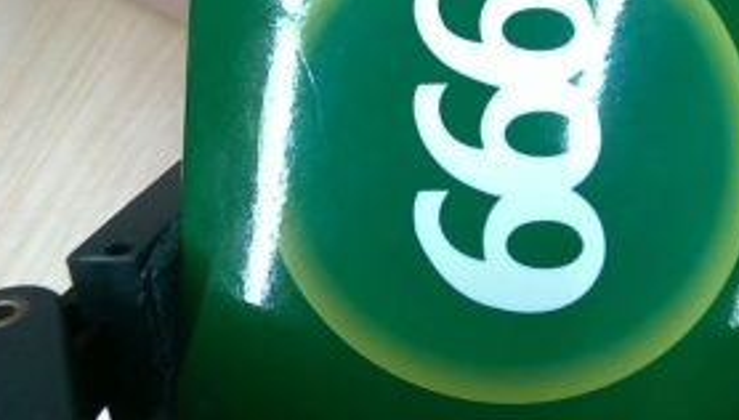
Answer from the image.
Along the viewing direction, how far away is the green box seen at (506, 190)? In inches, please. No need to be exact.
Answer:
3 in.
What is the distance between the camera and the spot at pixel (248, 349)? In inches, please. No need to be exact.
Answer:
3 in.
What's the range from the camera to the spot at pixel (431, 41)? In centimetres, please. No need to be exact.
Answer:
7 cm.
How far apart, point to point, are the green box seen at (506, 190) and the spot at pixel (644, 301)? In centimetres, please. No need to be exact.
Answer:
2 cm.
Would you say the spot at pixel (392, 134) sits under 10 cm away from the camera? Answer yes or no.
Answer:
Yes.
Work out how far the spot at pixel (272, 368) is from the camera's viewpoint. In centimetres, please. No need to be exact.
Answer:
7 cm.
